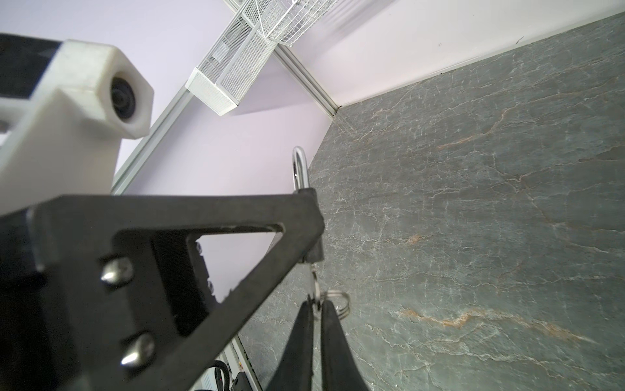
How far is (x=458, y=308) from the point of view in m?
0.267

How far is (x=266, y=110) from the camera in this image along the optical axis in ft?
2.278

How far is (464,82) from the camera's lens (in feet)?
1.418

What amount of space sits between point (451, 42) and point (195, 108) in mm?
625

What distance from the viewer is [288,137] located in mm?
740

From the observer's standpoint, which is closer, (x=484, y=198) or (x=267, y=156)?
(x=484, y=198)

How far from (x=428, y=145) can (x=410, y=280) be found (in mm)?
236

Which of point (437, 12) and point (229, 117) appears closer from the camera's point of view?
point (437, 12)

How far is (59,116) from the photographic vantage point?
8.5 centimetres

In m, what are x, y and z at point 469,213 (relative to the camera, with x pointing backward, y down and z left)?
(-0.309, 0.034, -0.217)

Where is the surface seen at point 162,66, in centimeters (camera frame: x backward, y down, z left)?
(-53.5, -27.7, 37.6)

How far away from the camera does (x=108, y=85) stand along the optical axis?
0.092m

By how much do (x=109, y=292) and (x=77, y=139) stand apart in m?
0.072

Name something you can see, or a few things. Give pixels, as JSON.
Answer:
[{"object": "key", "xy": [314, 281]}]

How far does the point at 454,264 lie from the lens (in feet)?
0.960

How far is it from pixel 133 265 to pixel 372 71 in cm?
67.7

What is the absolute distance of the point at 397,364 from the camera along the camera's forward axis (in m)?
0.283

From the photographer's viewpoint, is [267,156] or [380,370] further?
[267,156]
